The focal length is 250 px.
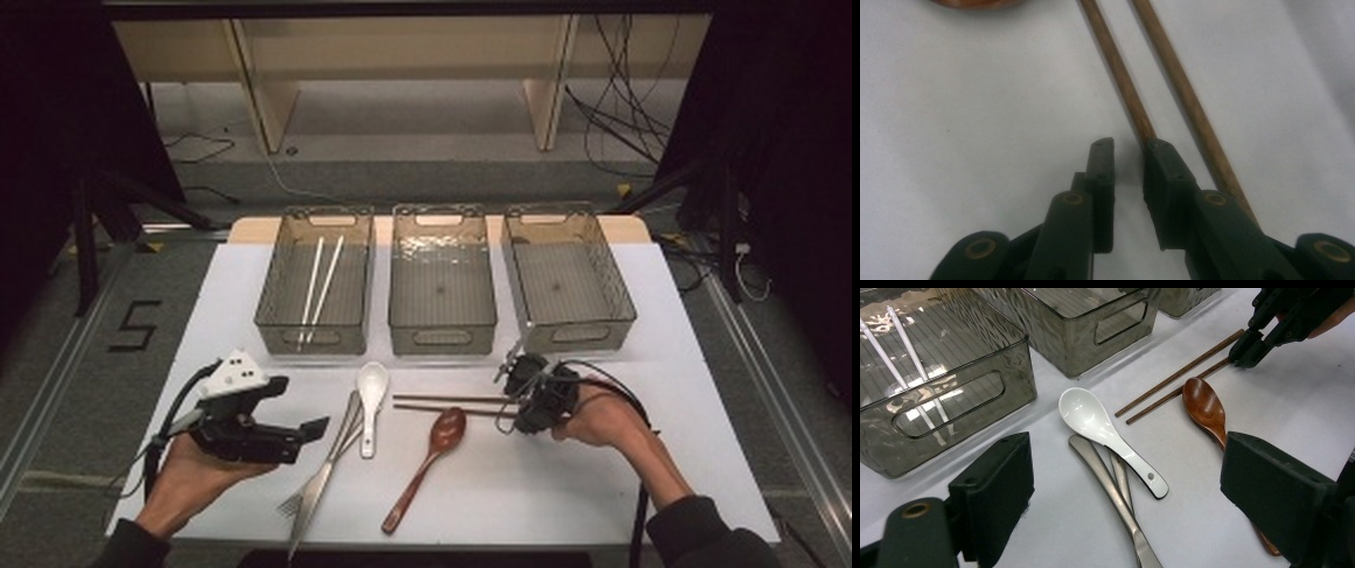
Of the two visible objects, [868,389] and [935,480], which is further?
[868,389]

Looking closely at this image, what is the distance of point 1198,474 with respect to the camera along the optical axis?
0.237 meters

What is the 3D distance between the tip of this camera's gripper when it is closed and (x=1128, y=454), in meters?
0.117

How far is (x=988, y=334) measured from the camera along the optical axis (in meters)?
0.285

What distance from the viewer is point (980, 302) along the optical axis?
252 millimetres

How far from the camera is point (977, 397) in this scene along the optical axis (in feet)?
0.870

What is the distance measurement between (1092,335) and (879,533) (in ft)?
0.809

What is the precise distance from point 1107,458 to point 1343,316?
269 millimetres

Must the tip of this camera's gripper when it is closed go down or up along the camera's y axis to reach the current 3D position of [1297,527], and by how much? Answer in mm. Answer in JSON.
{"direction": "down", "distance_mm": 19}

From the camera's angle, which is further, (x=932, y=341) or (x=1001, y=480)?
(x=932, y=341)

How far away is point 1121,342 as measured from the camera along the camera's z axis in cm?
31.2

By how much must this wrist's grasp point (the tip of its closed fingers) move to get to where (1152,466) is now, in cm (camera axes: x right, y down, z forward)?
(3.1, 2.7, 11.3)

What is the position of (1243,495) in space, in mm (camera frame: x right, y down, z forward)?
(46, 22, 85)

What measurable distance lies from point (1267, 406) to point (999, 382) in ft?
1.007

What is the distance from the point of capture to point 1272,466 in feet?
0.239

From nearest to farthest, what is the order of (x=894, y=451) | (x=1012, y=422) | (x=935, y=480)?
(x=894, y=451) → (x=935, y=480) → (x=1012, y=422)

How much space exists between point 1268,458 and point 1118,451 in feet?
0.526

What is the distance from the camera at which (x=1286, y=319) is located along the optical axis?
26.0 cm

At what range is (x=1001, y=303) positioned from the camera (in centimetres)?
31.4

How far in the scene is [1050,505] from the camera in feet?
0.689

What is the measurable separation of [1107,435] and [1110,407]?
4.5 centimetres

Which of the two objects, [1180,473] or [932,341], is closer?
[1180,473]

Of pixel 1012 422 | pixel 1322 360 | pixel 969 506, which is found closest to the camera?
pixel 969 506

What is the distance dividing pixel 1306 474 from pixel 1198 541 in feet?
0.526

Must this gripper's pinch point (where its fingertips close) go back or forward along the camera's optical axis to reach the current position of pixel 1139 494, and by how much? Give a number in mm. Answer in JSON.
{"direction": "forward", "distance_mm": 109}

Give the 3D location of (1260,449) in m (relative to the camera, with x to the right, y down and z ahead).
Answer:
(0.048, 0.007, 0.079)

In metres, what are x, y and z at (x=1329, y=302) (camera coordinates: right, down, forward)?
(0.203, -0.115, 0.230)
